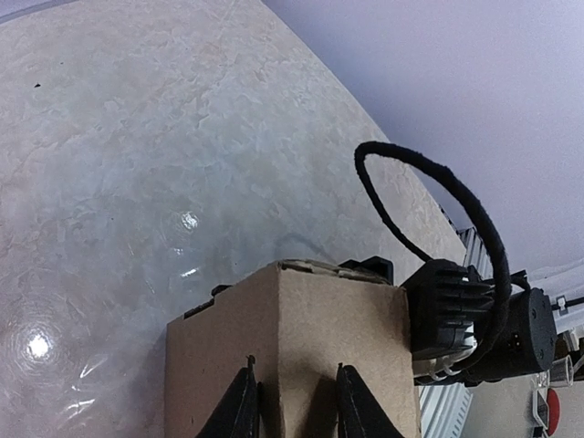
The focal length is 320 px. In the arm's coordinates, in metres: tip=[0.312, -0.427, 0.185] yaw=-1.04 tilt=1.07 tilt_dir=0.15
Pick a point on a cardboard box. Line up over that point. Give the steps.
Cardboard box: pixel (307, 317)
Spot straight below the gripper: (297, 379)
Gap right in the image ≈ 0.000 m
Gap up in the image ≈ 0.020 m
Image right, in the arm's axes = (cos(yaw), sin(yaw)) = (cos(-1.04), sin(-1.04)) = (0.506, -0.862)
Image up, in the arm's axes = (-sin(yaw), cos(yaw)) = (0.862, 0.506)
Move = gap right · image right + gap up · image up = 0.000 · (0.506, -0.862) + 0.020 · (0.862, 0.506) = (0.017, 0.010) m
Goal = tip + move = (0.312, -0.427) + (0.017, 0.010) = (0.329, -0.417) m
Distance to move = √(0.017² + 0.010²) = 0.01972 m
Lined up already (within 0.02 m)? 0.01972 < 0.02, so yes
